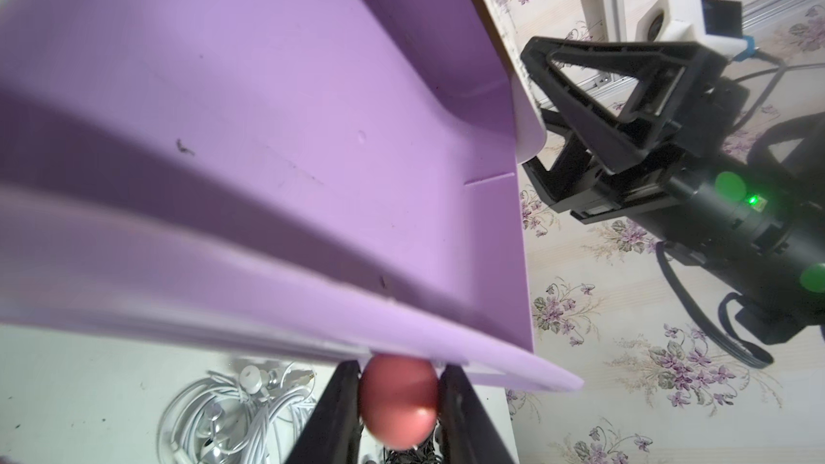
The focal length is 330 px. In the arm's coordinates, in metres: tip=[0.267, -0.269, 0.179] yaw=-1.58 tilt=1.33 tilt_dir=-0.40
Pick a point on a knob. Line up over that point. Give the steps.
Knob: at (396, 407)
Spot straight below the gripper: (400, 375)
Gap right in the image ≈ -0.007 m
Gap up in the image ≈ -0.008 m
Image right, in the arm's axes = (cos(yaw), sin(yaw)) = (cos(-1.58), sin(-1.58)) = (-0.009, -1.000)
Image up, in the arm's axes = (-sin(yaw), cos(yaw)) = (1.000, -0.009)
Move = gap right × image right + gap up × image up = -0.007 × (-0.009, -1.000) + (-0.008) × (1.000, -0.009) = (-0.008, 0.007) m
Goal = tip + move = (0.267, -0.269) + (-0.008, 0.007) = (0.259, -0.262) m
Length of the move = √((-0.008)² + 0.007²) = 0.011 m
Lined up already (within 0.02 m)? 0.011 < 0.02, so yes
